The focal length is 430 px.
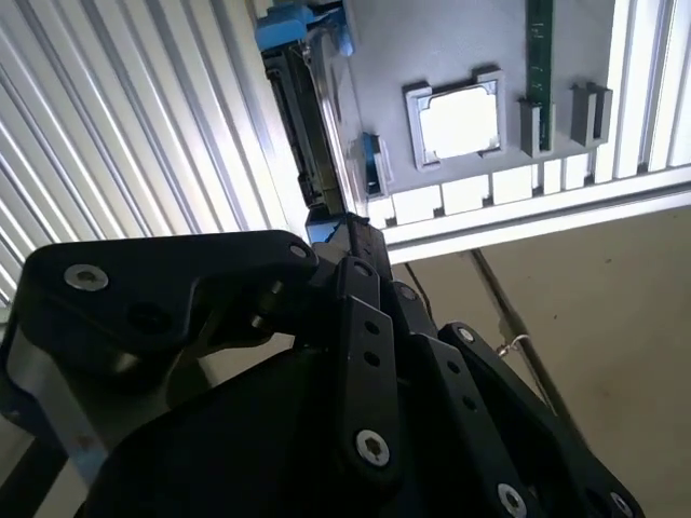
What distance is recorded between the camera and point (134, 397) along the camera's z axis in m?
0.069

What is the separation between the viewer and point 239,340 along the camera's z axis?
0.102 m

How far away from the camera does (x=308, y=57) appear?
0.481 feet

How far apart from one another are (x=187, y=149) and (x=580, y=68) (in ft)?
0.915

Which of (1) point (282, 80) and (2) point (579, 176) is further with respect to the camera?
(2) point (579, 176)

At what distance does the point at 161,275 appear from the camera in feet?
0.267

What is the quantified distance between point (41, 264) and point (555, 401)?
46.9cm

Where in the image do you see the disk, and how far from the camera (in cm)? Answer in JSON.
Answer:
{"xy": [306, 130], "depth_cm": 15.8}

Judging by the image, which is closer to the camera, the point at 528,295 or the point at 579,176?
the point at 579,176

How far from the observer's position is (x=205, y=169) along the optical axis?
32.8cm

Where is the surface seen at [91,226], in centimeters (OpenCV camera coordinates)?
(-21.1, -2.6, 35.6)

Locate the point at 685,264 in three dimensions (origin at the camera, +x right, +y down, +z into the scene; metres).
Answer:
(0.975, 0.023, 1.207)

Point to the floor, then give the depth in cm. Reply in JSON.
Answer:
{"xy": [583, 291], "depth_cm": 125.1}

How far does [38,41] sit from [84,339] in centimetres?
30.9

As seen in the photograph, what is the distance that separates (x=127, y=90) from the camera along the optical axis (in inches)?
11.63

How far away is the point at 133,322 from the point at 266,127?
260mm

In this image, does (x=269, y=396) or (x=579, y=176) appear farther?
(x=579, y=176)

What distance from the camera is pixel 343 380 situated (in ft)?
0.247

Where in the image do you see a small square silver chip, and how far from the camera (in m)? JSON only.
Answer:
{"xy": [460, 121], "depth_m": 0.286}

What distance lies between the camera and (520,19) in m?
0.264
